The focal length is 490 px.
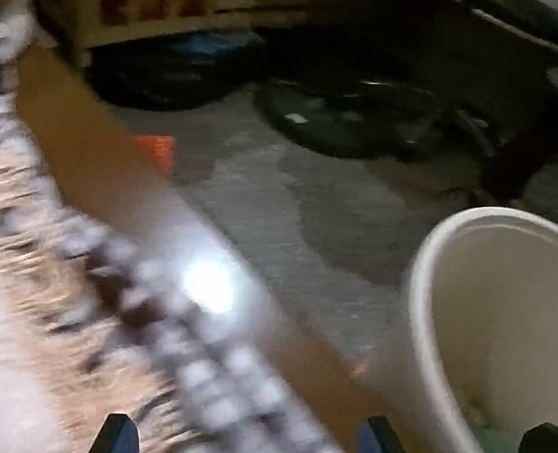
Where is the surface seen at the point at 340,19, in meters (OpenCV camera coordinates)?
(0.176, -0.590, 1.290)

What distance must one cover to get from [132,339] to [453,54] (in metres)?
1.33

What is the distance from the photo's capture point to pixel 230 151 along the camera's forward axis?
1086mm

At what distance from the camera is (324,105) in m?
1.24

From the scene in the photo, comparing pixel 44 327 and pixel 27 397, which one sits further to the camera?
pixel 44 327

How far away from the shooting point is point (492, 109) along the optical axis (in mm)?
1318

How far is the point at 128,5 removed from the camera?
899mm

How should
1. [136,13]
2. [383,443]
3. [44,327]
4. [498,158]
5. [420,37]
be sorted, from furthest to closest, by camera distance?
[420,37], [498,158], [136,13], [44,327], [383,443]

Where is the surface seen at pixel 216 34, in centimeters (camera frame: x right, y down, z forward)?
(-13.9, -45.9, 108.9)

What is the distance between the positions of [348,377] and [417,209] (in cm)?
92.7

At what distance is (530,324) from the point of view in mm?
422

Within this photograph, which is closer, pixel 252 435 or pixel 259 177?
pixel 252 435

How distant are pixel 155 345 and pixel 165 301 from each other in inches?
0.87

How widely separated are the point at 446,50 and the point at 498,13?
1.289 ft

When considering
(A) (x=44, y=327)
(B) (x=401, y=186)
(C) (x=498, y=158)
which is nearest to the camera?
(A) (x=44, y=327)

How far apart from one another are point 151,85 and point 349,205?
0.52 m

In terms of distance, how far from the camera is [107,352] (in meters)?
0.20

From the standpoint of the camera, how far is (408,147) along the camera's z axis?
1213mm

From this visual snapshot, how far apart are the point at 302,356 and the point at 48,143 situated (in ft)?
0.71

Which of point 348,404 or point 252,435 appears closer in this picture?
point 252,435

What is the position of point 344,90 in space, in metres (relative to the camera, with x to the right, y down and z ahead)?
(0.180, -0.374, 1.296)

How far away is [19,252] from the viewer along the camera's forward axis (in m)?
0.22

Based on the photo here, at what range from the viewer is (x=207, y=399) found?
182 mm
